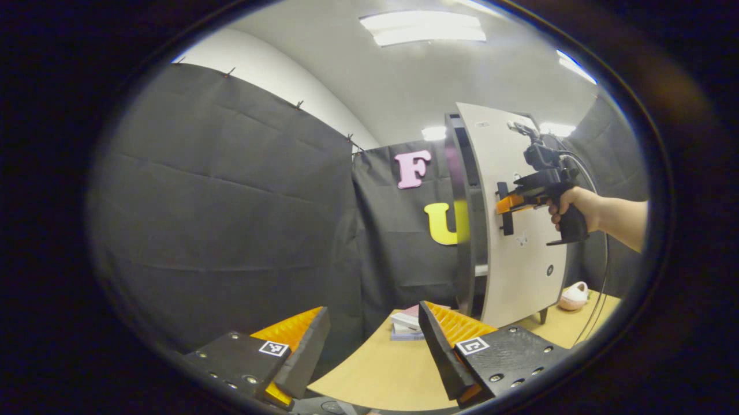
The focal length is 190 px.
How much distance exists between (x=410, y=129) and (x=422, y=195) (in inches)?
89.60

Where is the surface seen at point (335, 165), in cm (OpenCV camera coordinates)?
(-23.8, -36.6, 127.0)

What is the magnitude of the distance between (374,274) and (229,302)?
91.5 centimetres

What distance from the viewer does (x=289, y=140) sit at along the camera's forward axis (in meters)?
0.88

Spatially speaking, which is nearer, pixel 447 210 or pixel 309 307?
pixel 309 307

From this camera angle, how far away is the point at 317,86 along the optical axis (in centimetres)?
168.9

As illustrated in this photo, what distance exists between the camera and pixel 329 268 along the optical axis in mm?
1014

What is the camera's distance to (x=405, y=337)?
21.97 inches

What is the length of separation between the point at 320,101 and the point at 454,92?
1.78 meters

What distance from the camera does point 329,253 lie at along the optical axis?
1047 millimetres

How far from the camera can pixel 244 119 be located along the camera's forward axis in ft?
1.98

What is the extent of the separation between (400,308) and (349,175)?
1162mm

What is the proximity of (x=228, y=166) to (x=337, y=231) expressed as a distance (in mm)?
780

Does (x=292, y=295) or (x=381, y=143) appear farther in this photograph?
(x=381, y=143)

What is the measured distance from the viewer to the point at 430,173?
1.29m

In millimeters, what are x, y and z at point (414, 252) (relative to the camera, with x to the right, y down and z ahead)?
(290, 302, 1113)

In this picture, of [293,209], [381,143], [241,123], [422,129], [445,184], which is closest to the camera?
[241,123]

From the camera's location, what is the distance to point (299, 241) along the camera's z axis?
34.08 inches

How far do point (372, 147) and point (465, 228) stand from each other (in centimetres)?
276.4

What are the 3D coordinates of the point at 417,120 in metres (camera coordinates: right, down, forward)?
(0.791, -1.678, 2.625)

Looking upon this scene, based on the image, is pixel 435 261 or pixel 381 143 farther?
pixel 381 143

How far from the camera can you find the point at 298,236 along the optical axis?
86.8cm

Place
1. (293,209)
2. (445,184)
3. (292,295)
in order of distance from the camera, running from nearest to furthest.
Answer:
(292,295) → (293,209) → (445,184)
